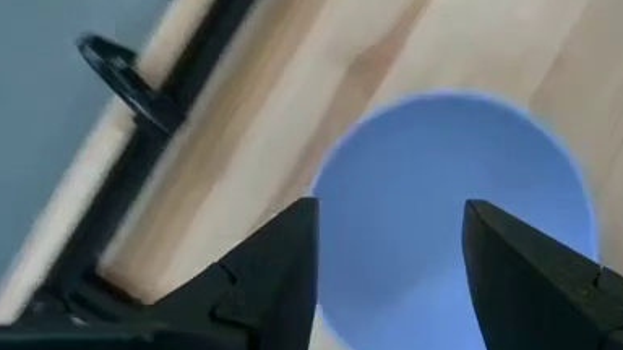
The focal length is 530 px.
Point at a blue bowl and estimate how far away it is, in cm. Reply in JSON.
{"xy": [448, 148], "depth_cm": 30.0}
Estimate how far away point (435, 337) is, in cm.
29.3
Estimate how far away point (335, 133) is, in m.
0.339
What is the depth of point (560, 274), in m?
0.073
